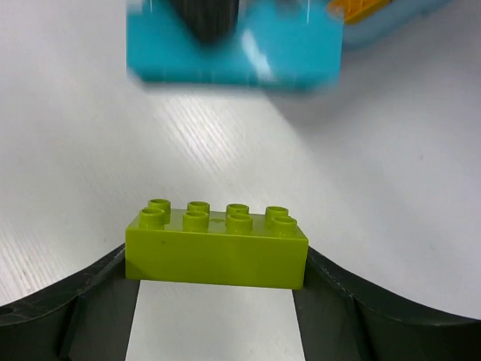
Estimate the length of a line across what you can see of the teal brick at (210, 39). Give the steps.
Physical size ~ 6.7 cm
Opposite edges: (126, 34), (342, 47)
Size in the image = sqrt((342 - 126)**2 + (47 - 34)**2) = 216 px
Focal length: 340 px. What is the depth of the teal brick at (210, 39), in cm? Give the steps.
Distance from the camera = focal length * physical size / size in the image = 340 * 6.7 / 216 = 10.5 cm
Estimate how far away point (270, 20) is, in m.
0.104
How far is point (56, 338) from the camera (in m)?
0.073
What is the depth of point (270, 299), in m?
0.288
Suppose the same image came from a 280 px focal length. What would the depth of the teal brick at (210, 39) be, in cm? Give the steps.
Distance from the camera = focal length * physical size / size in the image = 280 * 6.7 / 216 = 8.7 cm
